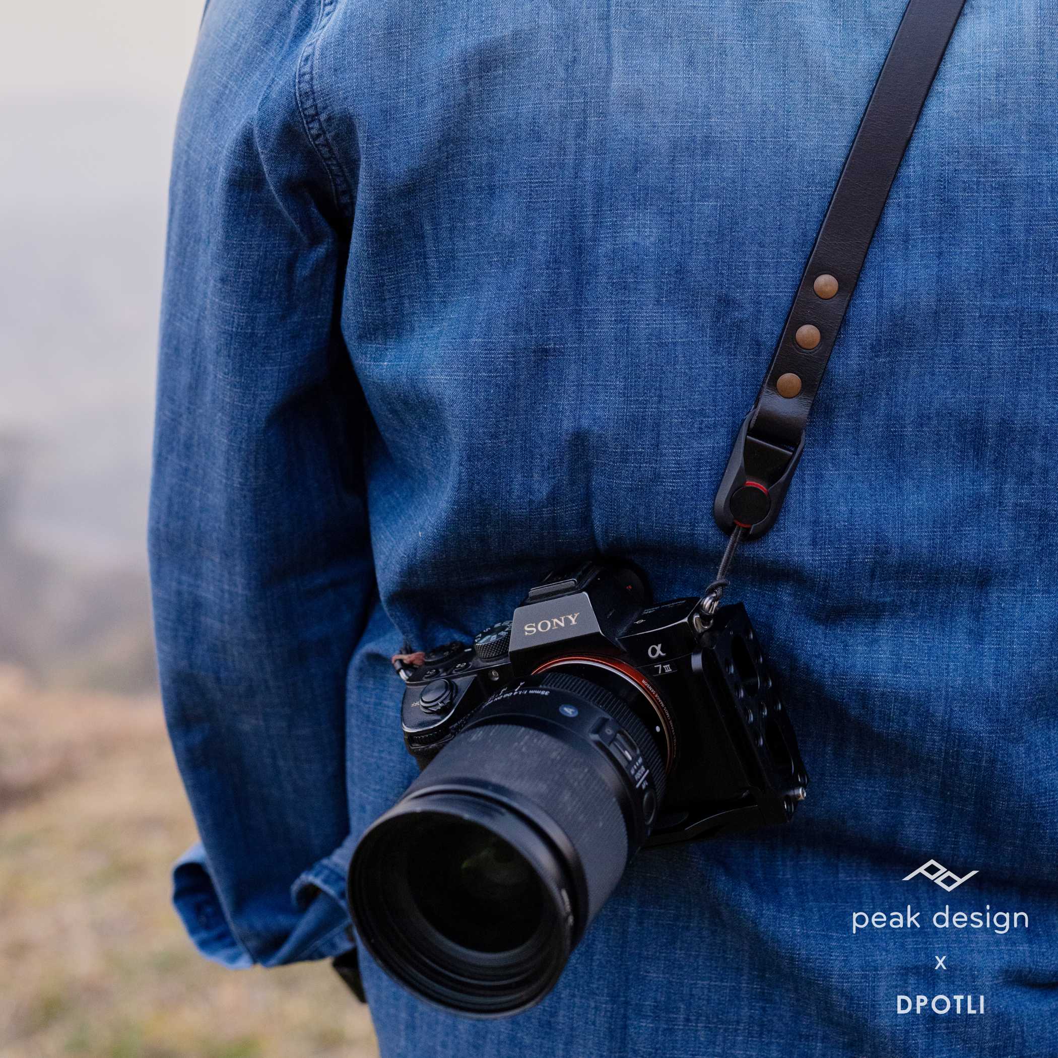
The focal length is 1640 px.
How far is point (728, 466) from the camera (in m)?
0.529
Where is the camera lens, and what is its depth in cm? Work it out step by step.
Location: (508, 844)
Edges: (406, 984), (616, 695)
Apparent span = sqrt((616 - 406)**2 + (984 - 695)**2) = 357 px
Real span ~ 10.7 cm
Depth = focal length * real span / apparent span = 1640 * 10.7 / 357 = 49.2 cm
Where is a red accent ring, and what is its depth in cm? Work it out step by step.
Location: (634, 679)
Edges: (567, 654), (675, 730)
Apparent span = sqrt((675 - 567)**2 + (730 - 654)**2) = 132 px
Real span ~ 4.3 cm
Depth = focal length * real span / apparent span = 1640 * 4.3 / 132 = 53.4 cm
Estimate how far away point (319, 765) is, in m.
0.683
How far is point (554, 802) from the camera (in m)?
0.472
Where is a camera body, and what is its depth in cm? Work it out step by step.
Location: (649, 676)
Edges: (436, 648), (798, 752)
Apparent span = sqrt((798 - 436)**2 + (752 - 648)**2) = 377 px
Real span ~ 12.3 cm
Depth = focal length * real span / apparent span = 1640 * 12.3 / 377 = 53.5 cm
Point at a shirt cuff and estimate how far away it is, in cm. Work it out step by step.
Location: (306, 895)
Edges: (177, 910), (348, 914)
Apparent span = sqrt((348 - 177)**2 + (914 - 910)**2) = 171 px
Real span ~ 7.3 cm
Depth = focal length * real span / apparent span = 1640 * 7.3 / 171 = 70.0 cm
